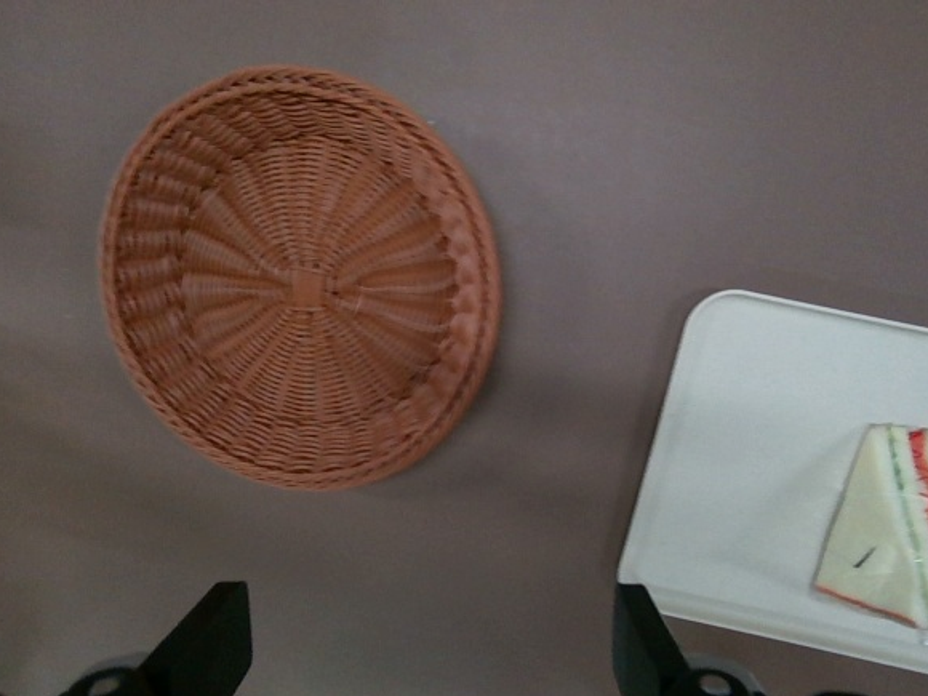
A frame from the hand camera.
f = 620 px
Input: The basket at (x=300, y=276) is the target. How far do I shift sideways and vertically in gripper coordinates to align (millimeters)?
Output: The alignment correction needed for the basket at (x=300, y=276) in gripper coordinates is 124 millimeters to the left and 88 millimeters up.
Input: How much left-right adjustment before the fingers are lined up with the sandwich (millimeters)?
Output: The lateral shift required before the jaws line up with the sandwich is 323 millimeters to the right.
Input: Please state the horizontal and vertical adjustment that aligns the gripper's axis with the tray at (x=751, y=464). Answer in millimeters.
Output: The sideways and vertical offset from the gripper's axis to the tray at (x=751, y=464) is 222 millimeters to the right and 56 millimeters down.
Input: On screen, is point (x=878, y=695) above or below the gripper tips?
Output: In the picture, point (x=878, y=695) is below the gripper tips.
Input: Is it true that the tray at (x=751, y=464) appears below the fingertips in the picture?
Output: No.
